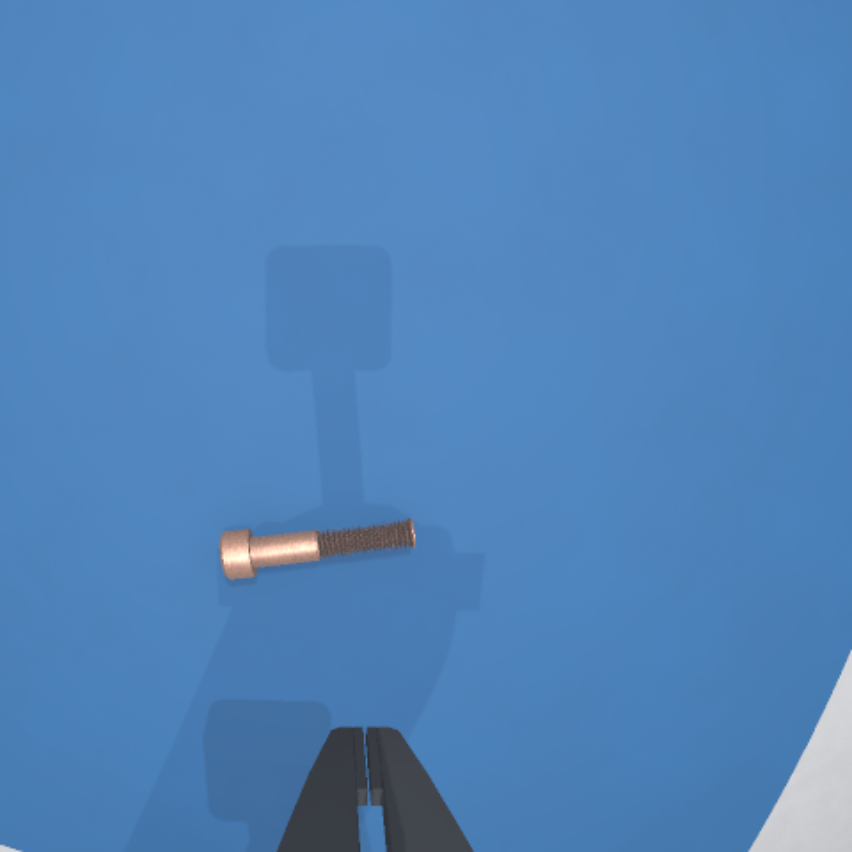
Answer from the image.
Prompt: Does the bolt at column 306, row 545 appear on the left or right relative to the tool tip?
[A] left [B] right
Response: A

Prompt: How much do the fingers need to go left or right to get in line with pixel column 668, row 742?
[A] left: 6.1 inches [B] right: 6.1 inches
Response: B

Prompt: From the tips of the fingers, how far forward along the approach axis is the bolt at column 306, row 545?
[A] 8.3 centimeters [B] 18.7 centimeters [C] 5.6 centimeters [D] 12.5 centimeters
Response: D

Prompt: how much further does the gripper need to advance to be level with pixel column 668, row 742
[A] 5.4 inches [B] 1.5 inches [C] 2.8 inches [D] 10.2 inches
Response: A

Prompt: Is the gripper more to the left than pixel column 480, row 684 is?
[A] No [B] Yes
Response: B

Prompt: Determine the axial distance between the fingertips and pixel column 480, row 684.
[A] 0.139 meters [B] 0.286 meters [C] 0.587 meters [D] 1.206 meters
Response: A

